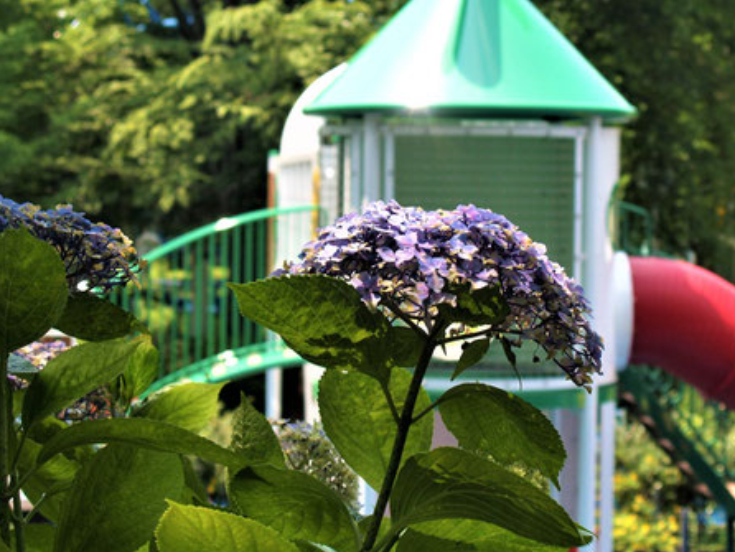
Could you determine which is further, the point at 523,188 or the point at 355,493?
the point at 523,188

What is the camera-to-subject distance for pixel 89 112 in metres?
20.6

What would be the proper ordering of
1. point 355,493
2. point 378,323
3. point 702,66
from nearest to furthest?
1. point 378,323
2. point 355,493
3. point 702,66

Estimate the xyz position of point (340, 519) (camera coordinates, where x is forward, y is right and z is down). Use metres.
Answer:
(1.51, -0.03, 0.26)

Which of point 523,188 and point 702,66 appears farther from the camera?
point 702,66

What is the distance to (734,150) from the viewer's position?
62.8ft

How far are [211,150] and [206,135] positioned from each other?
242 mm

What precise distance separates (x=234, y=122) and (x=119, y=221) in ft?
11.3

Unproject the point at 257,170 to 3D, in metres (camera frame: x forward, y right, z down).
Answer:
(21.01, -1.65, -1.59)

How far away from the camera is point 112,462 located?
1469 millimetres

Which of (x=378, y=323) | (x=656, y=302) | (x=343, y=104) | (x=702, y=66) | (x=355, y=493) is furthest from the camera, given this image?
(x=702, y=66)

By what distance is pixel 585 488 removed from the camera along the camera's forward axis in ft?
29.9

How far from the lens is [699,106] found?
59.7 feet

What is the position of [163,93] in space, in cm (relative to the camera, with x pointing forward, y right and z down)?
(2009, -292, -263)

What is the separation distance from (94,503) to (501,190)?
686 centimetres

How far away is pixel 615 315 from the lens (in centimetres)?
944

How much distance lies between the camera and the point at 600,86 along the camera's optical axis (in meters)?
8.32

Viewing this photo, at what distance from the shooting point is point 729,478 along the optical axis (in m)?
11.5

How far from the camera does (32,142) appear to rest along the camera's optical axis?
815 inches

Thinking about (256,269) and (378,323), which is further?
(256,269)

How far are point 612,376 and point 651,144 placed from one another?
9.87 metres

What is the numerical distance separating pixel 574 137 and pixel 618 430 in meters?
7.77

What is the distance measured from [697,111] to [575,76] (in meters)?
10.5
